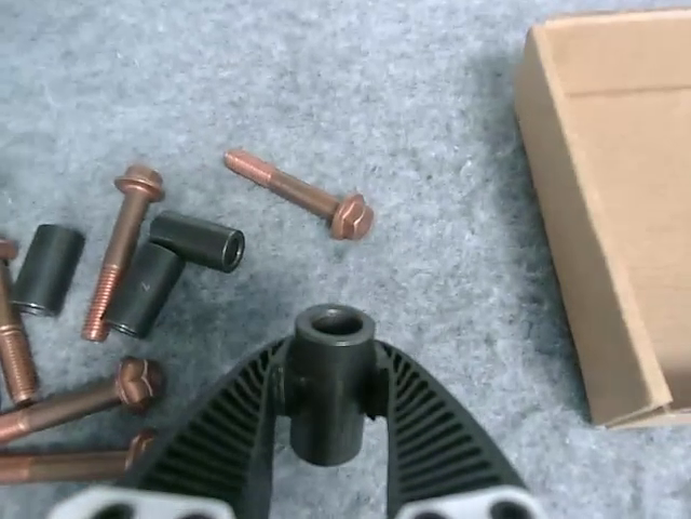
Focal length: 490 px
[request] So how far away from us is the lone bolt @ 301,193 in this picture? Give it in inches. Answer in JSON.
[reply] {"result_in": 8}
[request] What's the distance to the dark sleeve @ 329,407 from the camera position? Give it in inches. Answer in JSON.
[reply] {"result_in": 4}
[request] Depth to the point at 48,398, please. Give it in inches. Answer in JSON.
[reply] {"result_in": 7}
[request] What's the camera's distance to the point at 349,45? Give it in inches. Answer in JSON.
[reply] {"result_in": 10}
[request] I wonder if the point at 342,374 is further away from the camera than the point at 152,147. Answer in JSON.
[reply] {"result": false}
